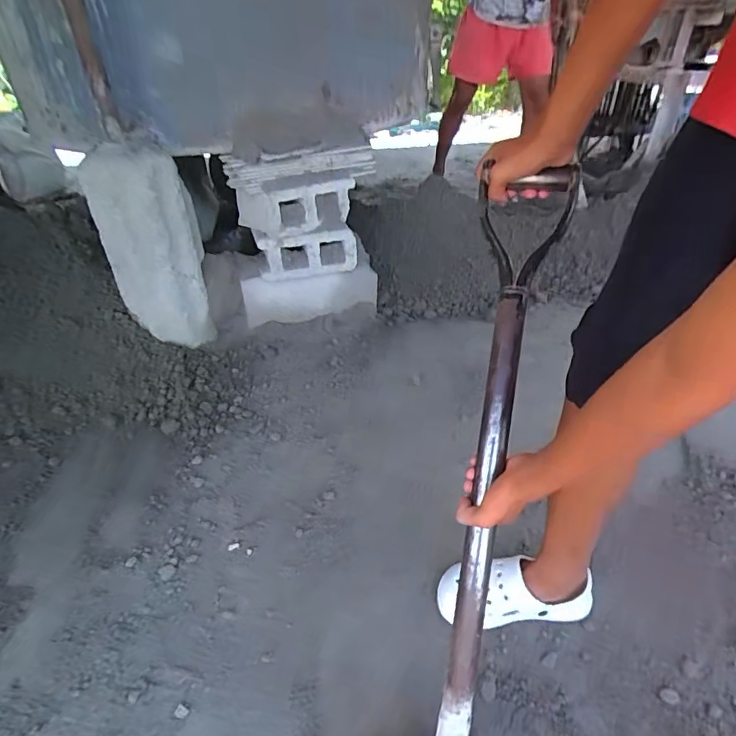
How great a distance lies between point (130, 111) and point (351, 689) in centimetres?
123.5

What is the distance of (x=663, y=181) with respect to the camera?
40.9cm

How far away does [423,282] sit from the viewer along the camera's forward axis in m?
1.583

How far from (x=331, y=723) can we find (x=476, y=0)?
97.93 inches

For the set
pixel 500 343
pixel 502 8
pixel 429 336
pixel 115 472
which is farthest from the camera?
pixel 502 8

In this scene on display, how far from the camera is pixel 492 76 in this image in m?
2.168

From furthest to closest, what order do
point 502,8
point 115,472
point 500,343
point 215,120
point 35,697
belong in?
point 502,8 → point 215,120 → point 115,472 → point 35,697 → point 500,343

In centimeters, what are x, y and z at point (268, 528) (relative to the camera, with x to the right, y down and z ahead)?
(-18.8, 30.2, 89.6)

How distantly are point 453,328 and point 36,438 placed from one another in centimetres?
112.4

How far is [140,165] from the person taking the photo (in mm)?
1038

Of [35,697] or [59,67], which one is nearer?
[35,697]

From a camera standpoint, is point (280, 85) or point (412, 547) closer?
point (412, 547)

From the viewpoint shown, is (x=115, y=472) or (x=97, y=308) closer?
(x=115, y=472)

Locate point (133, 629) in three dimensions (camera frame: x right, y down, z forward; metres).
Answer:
(-0.372, 0.416, 0.754)

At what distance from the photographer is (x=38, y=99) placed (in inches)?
45.81

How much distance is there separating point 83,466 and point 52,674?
42.7 cm

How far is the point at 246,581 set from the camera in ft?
2.679

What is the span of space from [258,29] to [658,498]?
4.306 feet

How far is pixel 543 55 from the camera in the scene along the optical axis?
2021 mm

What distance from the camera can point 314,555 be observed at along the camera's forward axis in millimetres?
855

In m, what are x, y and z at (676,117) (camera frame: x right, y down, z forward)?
(1.353, -1.096, 2.080)

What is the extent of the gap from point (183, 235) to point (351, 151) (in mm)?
495

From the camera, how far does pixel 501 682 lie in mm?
687
